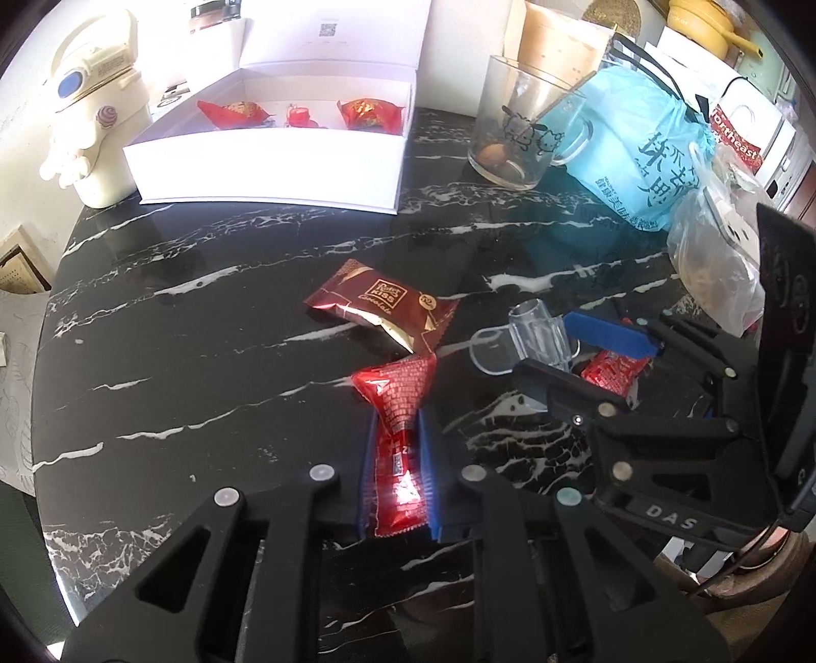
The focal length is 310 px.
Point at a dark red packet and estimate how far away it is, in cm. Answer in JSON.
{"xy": [358, 293], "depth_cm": 15.5}
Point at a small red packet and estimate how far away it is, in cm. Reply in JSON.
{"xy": [395, 387], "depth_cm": 12.0}
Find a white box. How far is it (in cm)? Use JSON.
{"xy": [310, 169], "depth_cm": 17.5}
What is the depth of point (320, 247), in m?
0.181
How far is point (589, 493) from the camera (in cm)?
12.5
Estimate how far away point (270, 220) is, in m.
0.188
